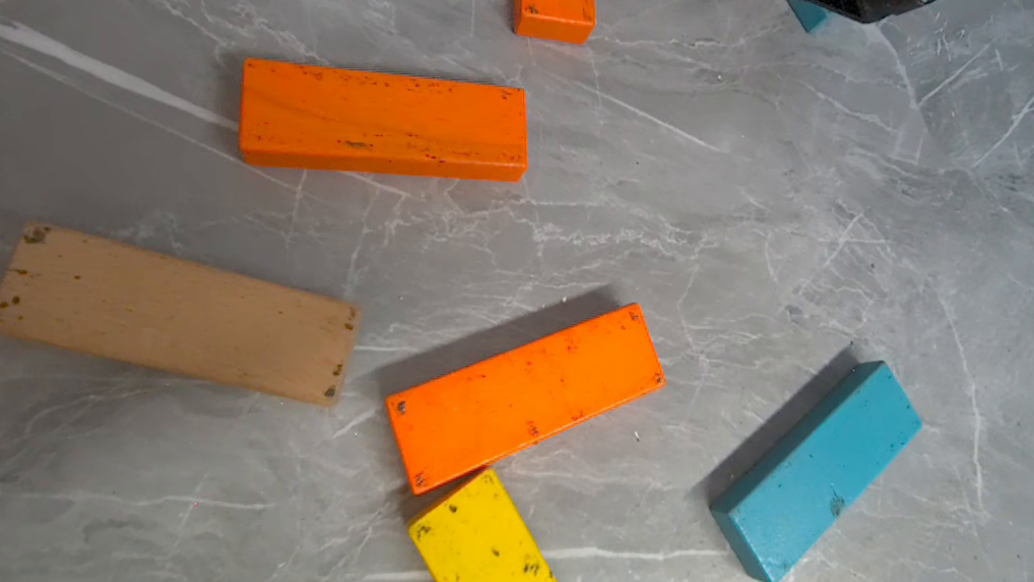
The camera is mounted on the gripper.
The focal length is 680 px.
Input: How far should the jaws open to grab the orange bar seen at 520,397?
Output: 29mm
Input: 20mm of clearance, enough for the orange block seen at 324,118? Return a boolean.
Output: false
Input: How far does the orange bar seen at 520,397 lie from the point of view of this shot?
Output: 220mm
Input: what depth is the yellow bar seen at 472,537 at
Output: 206mm
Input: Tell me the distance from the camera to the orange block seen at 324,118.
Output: 217mm
